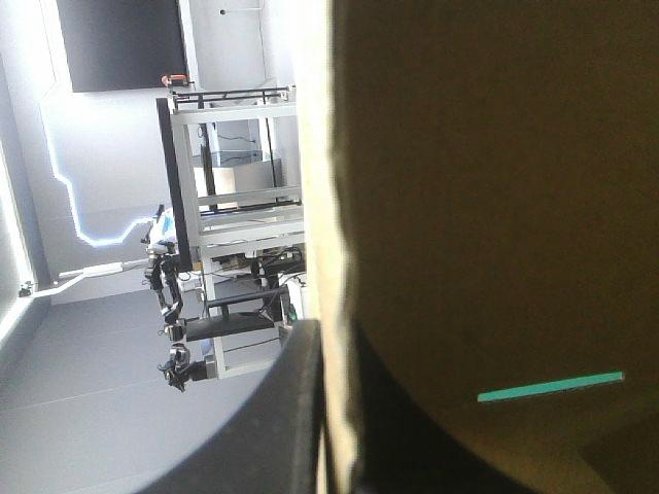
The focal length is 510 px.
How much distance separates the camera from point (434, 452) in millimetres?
67

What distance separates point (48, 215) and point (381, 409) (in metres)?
4.721

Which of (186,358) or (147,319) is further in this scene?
(147,319)

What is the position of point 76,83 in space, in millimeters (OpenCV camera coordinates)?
(-1985, -1104, 4107)

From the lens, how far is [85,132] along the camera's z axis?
4.193m

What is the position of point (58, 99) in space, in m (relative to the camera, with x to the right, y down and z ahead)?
(-2.120, -0.975, 4.085)

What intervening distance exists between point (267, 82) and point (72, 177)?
1.842 m

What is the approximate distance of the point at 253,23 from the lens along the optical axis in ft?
14.882

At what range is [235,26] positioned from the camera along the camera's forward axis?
4495 mm

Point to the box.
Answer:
(494, 205)

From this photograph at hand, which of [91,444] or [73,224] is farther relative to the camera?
[73,224]

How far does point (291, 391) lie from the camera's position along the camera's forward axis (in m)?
0.084

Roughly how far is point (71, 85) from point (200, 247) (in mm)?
2264

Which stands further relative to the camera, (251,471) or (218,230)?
(218,230)

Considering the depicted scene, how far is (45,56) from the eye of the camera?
399.9 cm

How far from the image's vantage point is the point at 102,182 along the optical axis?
14.079ft

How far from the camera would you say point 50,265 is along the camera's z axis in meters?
4.291

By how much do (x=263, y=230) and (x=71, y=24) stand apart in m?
2.496
